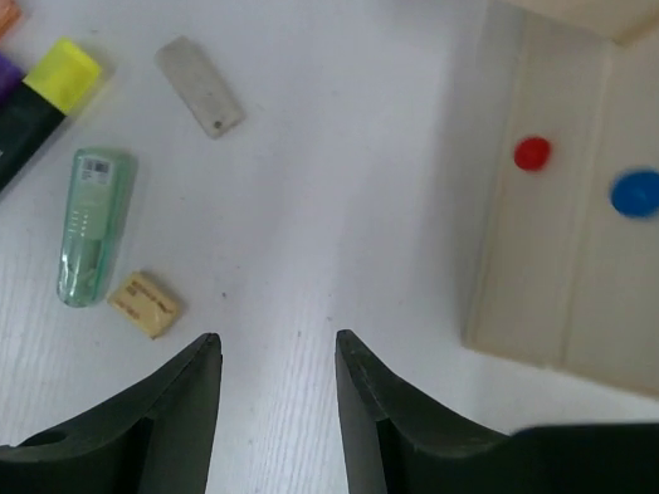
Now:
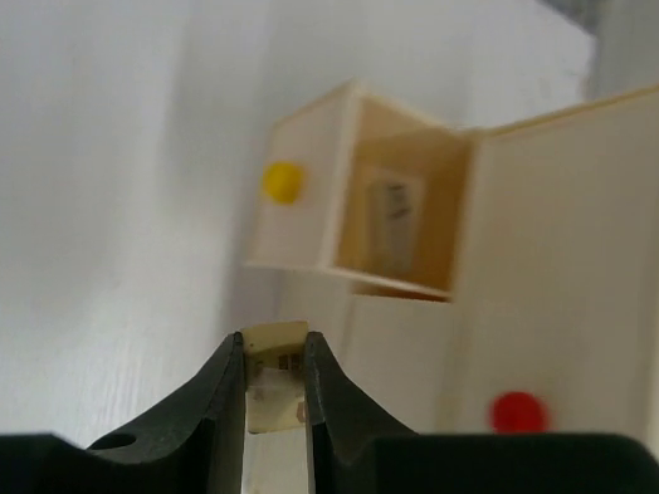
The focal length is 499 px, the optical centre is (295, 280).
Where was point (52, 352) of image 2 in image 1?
[274, 149]
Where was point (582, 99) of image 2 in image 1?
out of view
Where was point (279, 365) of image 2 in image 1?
moved
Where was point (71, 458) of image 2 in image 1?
on the gripper
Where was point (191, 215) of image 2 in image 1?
[413, 27]
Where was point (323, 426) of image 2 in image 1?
on the gripper
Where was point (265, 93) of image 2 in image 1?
out of view
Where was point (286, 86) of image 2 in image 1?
out of view
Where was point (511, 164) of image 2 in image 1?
out of view
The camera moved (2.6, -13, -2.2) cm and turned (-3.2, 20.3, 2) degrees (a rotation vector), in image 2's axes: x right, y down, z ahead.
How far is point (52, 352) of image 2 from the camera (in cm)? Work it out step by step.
Match in image 1: (274, 149)
Lens distortion: small
Without the rotation = (274, 149) rotated by (3.2, -20.3, -2) degrees = (78, 110)
Shift in y = 110 − 352 = -242 px
Pixels from centre = 110 − 280 = -170 px
Depth = (focal length × move down − pixels from centre × move ahead) / shift = (499 × (-13) − (-170) × (-2.2)) / (-242) = (-6487 − 374) / (-242) = -6861 / (-242) = 28.4 cm
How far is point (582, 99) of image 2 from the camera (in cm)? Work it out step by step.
Match in image 1: out of view, so can't triangulate
Depth ≈ 52.3 cm
